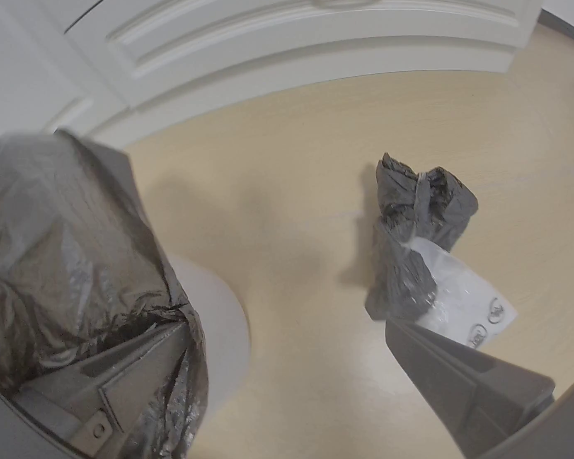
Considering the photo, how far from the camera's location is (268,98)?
0.35 metres

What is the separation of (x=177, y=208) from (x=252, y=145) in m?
0.15

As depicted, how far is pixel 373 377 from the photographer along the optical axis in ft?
0.65

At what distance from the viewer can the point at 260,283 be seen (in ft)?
0.83

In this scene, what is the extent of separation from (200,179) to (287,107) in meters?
0.19

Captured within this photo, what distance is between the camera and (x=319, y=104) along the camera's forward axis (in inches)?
12.75

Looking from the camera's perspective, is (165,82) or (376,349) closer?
(376,349)

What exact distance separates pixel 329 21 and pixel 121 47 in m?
0.31

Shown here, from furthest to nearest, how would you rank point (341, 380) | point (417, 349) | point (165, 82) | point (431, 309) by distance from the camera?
1. point (165, 82)
2. point (341, 380)
3. point (431, 309)
4. point (417, 349)

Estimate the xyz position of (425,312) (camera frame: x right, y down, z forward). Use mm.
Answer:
(111, 68, 151)

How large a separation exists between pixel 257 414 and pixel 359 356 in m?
0.14

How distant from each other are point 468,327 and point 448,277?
0.147 ft

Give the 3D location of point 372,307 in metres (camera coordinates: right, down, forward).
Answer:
(0.070, 0.064, 0.165)

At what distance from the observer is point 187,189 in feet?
1.05

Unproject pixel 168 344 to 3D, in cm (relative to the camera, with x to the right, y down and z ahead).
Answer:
(-4.8, 4.7, 7.5)

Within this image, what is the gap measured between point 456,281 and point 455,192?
0.07m

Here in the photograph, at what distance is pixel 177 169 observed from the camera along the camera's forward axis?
0.34m

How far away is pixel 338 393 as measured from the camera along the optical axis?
198 millimetres

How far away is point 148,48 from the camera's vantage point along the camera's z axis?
0.22 meters

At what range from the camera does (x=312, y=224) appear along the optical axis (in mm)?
264

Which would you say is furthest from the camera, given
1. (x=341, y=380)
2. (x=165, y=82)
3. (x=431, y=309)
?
(x=165, y=82)

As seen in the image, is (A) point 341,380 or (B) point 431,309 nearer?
(B) point 431,309
